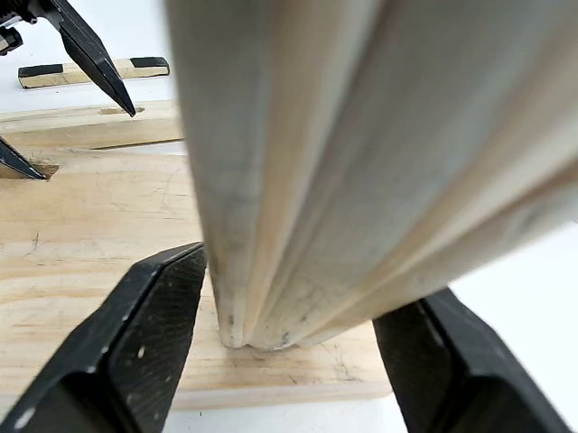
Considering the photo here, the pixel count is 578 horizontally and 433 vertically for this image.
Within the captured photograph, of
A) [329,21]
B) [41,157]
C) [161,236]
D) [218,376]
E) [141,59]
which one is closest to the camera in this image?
[329,21]

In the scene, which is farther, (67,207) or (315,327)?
(67,207)

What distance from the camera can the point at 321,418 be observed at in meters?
0.103

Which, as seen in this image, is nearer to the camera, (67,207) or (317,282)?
(317,282)

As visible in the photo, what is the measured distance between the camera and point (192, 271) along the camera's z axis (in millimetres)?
81

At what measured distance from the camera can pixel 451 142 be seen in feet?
0.172

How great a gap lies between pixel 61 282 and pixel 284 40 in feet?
0.432

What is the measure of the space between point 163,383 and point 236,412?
1.84 inches

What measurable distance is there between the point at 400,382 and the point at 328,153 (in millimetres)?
59

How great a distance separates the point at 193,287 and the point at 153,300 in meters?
0.020

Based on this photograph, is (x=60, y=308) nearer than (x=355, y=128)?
No

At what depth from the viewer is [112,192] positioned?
0.531 feet

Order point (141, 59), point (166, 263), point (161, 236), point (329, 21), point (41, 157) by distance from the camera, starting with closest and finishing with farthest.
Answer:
point (329, 21) < point (166, 263) < point (161, 236) < point (41, 157) < point (141, 59)

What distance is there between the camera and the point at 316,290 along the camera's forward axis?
6.7 cm

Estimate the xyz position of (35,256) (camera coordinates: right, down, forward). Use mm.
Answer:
(-116, 11, 127)

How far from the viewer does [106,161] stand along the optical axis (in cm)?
18.3

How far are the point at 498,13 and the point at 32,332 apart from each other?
0.545ft

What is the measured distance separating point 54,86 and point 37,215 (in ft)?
0.725

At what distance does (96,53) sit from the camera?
16.5 centimetres

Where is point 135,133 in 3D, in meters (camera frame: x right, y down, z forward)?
(-0.118, -0.079, 0.216)

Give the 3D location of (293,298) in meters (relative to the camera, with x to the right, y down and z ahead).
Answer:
(0.002, 0.017, 0.071)

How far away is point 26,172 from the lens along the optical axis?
0.165m

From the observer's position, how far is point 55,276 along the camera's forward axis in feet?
0.397
